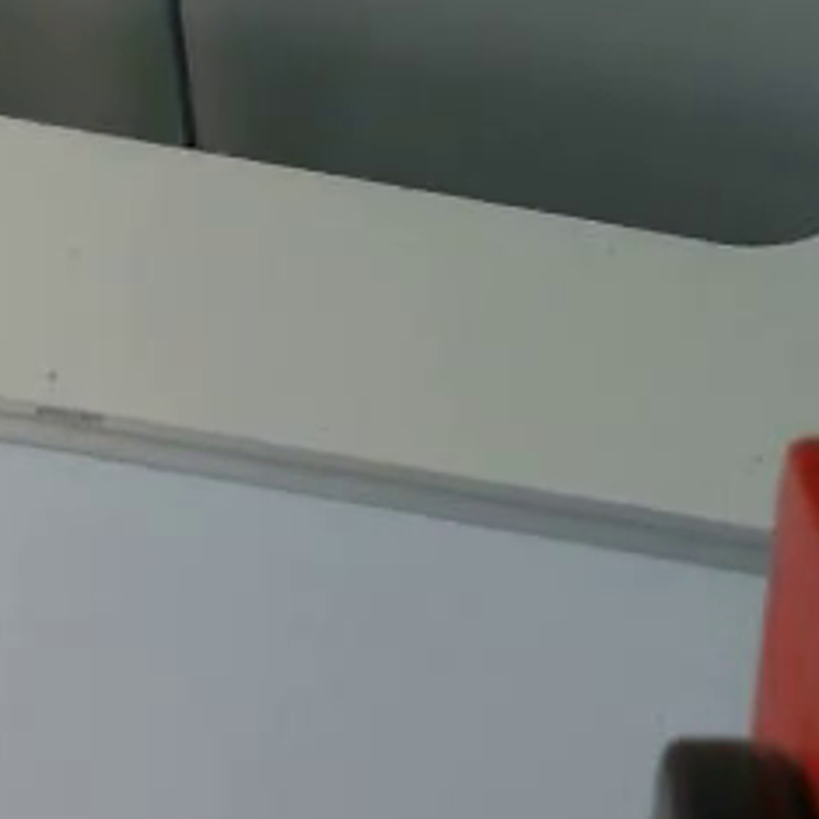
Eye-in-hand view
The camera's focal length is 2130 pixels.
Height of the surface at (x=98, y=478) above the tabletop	0.000 m
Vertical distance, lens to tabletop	0.481 m
